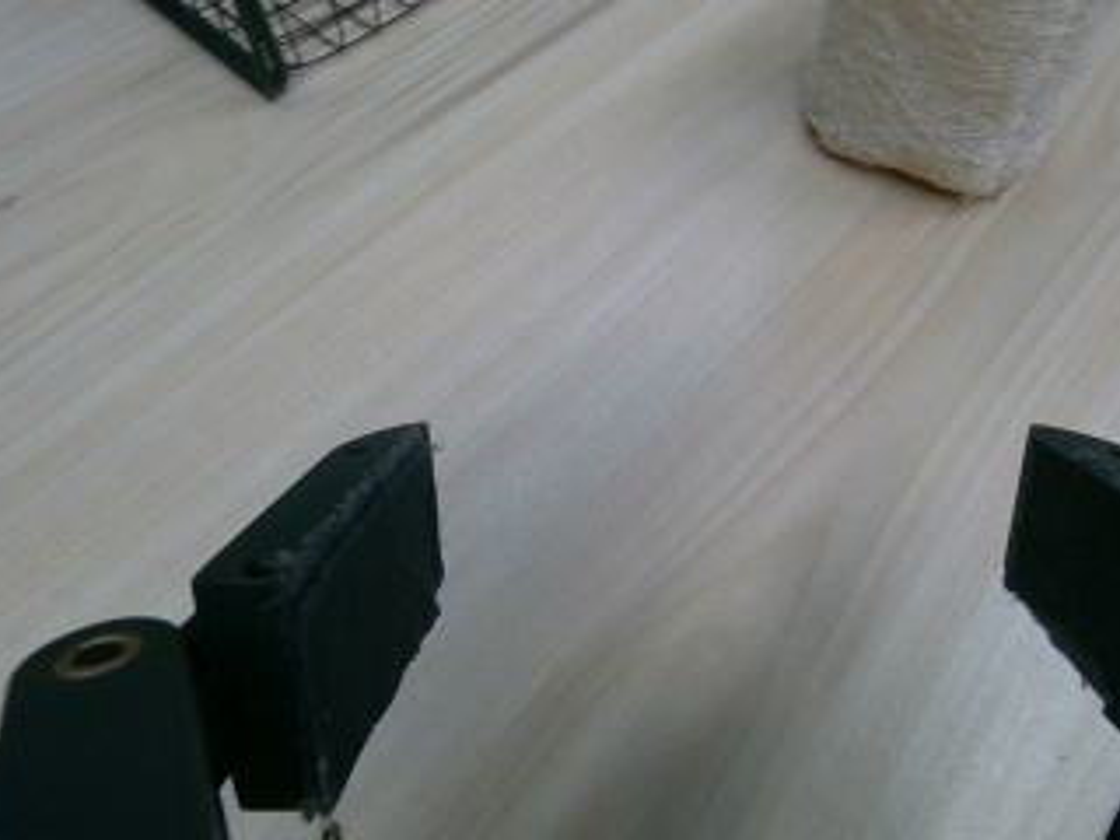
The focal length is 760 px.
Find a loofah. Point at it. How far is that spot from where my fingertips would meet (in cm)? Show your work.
Where the fingertips would meet: at (723, 470), depth: about 11.4 cm
Loofah: at (943, 75), depth: about 16.2 cm
Forward = object depth - fingertip depth = 16.2 - 11.4 = 4.8 cm
Right of the fingertips: about 5.2 cm
Down from the fingertips: about -8.2 cm
Distance = sqrt(forward^2 + right^2 + down^2) = sqrt(4.8^2 + 5.2^2 + (-8.2)^2) = 10.8 cm
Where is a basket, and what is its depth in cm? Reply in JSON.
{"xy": [267, 36], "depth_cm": 18.8}
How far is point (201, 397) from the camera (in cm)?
16.2
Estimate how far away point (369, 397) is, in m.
0.164
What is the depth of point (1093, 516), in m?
0.083
